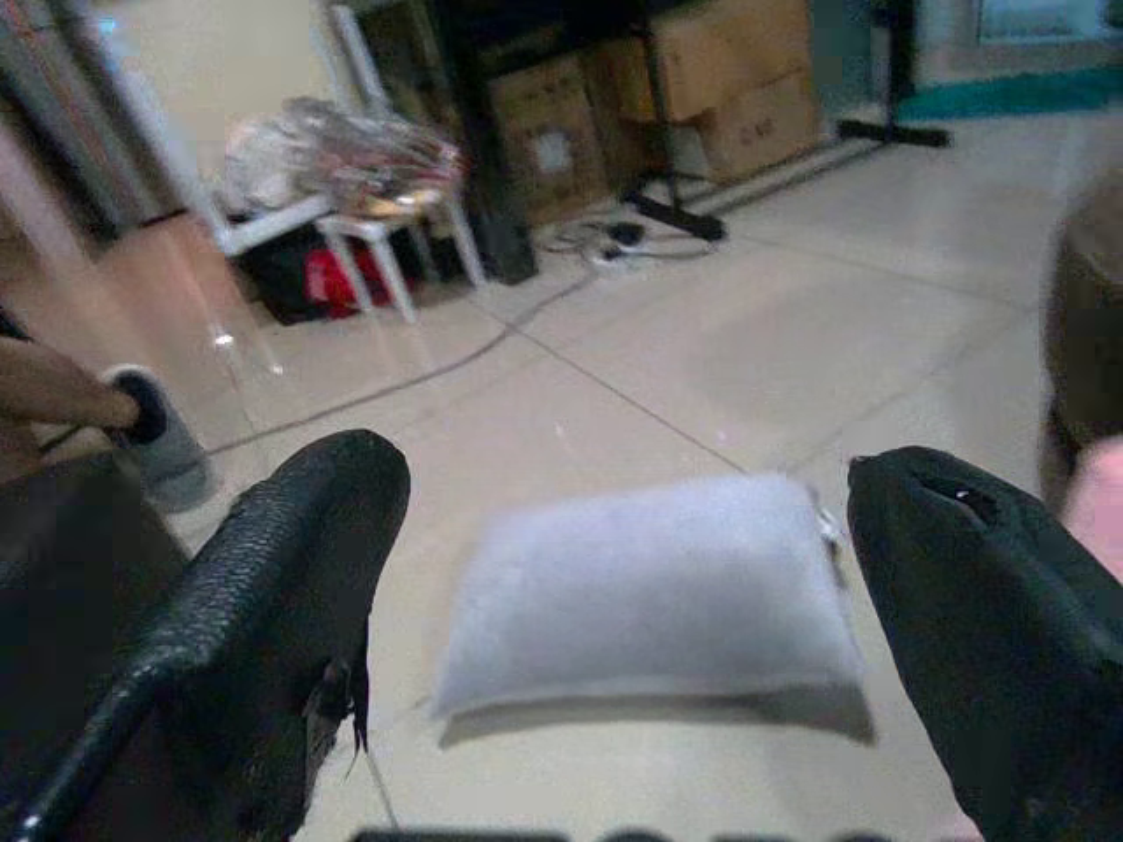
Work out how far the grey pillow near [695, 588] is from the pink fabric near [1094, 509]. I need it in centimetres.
approximately 32.5 cm
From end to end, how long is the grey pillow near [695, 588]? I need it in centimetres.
approximately 38.0 cm
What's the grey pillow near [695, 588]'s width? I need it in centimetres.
approximately 20.7 cm
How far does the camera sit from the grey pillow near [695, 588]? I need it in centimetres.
approximately 66.4 cm
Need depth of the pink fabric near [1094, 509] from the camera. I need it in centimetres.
approximately 42.8 cm
